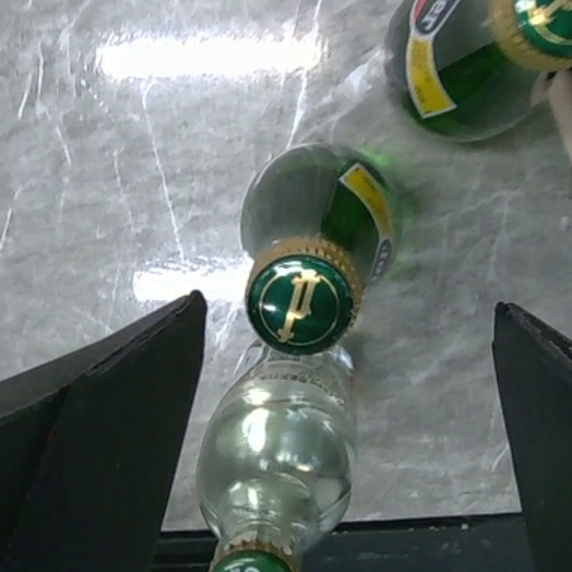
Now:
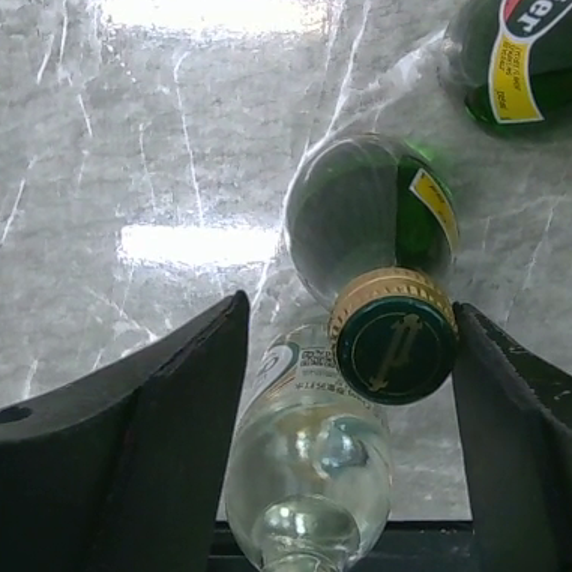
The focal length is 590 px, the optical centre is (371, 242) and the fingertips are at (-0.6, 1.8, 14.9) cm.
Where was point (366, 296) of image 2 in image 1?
[270, 258]
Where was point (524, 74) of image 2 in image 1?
[431, 67]
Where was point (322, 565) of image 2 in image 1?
[280, 534]
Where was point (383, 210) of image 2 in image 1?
[317, 199]
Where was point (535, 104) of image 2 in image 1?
[446, 94]
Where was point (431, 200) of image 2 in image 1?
[361, 189]
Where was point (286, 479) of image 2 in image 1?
[247, 460]
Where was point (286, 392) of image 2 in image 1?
[251, 385]
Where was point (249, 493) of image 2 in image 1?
[215, 474]
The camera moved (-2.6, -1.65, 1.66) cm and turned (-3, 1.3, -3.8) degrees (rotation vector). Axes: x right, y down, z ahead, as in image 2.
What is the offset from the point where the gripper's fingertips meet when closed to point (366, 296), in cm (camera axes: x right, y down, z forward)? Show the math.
Same point in image 1: (270, 258)
Lens distortion: small
Corrected for the turn = (270, 258) rotated by (3, -1.3, 3.8) degrees = (256, 220)
Disparity in x = 256 − 366 = -110 px
Pixels from centre = 256 − 371 = -115 px
Depth = (focal length × move right − pixels from centre × move ahead) ÷ disparity = (590 × (-2.6) − (-115) × 1.66) ÷ (-110) = (-1534 − (-190.9)) ÷ (-110) = -1343.1 ÷ (-110) = 12.2 cm
Right of the camera = (x − centre x) × depth ÷ focal length = (366 − 371) × 12.2 ÷ 590 = -0.1 cm
Down from the camera = (y − centre y) × depth ÷ focal length = (296 − 242) × 12.2 ÷ 590 = 1.1 cm
From the fingertips = (right, down, depth) − fingertips = (-0.1, 1.1, 12.2) − (-0.6, 1.8, 14.9) = (0.5, -0.7, -2.7) cm
If I closed now, would that point be between the fingertips? no
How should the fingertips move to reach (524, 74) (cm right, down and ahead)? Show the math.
Same point in image 1: (431, 67)
Lens distortion: small
Corrected for the turn = (431, 67) rotated by (3, -1.3, 3.8) degrees = (431, 37)
Disparity in x = 431 − 524 = -93 px
Pixels from centre = 431 − 371 = 60 px
Depth = (focal length × move right − pixels from centre × move ahead) ÷ disparity = (590 × (-2.6) − 60 × 1.66) ÷ (-93) = (-1534 − 99.6) ÷ (-93) = -1633.6 ÷ (-93) = 17.6 cm
Right of the camera = (x − centre x) × depth ÷ focal length = (524 − 371) × 17.6 ÷ 590 = 4.6 cm
Down from the camera = (y − centre y) × depth ÷ focal length = (74 − 242) × 17.6 ÷ 590 = -5.0 cm
From the fingertips = (right, down, depth) − fingertips = (4.6, -5.0, 17.6) − (-0.6, 1.8, 14.9) = (5.2, -6.8, 2.7) cm
If I closed now, would that point be between the fingertips? no
